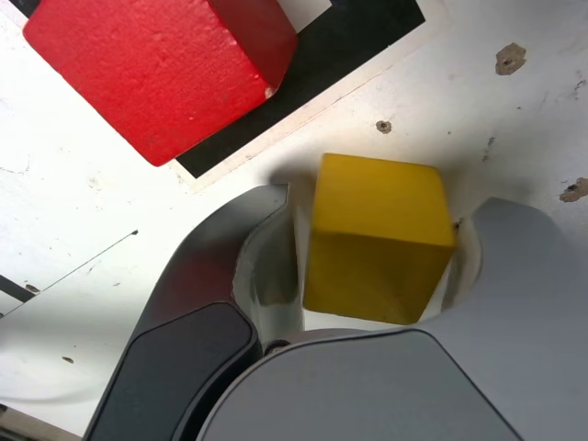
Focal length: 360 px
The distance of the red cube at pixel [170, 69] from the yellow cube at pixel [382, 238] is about 7 centimeters.
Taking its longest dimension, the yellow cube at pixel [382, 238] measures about 5 centimeters.
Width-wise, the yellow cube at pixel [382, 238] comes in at 4 centimeters.
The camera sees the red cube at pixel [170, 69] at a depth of 7 centimeters.
